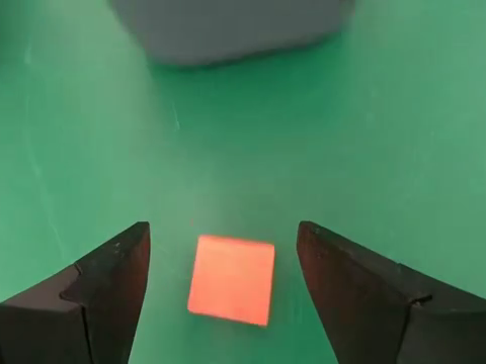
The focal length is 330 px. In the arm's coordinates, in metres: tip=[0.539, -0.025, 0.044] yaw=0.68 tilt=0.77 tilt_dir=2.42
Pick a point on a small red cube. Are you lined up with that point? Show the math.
Small red cube: pixel (231, 279)
Going straight down, the gripper lands at: (230, 251)
Gap right in the image ≈ 0.000 m
Gap up in the image ≈ -0.009 m
Image right, in the arm's axes = (cos(yaw), sin(yaw)) = (cos(0.68), sin(0.68)) = (0.778, 0.629)
Image up, in the arm's axes = (-sin(yaw), cos(yaw)) = (-0.629, 0.778)
Move = gap right * image right + gap up * image up = 0.000 * (0.778, 0.629) + (-0.009) * (-0.629, 0.778) = (0.006, -0.007) m
New position = tip + move = (0.539, -0.025) + (0.006, -0.007) = (0.545, -0.032) m
Length of the move = sqrt(0.006^2 + (-0.007)^2) = 0.009 m
Lined up (within 0.02 m)? 0.009 < 0.02, so yes
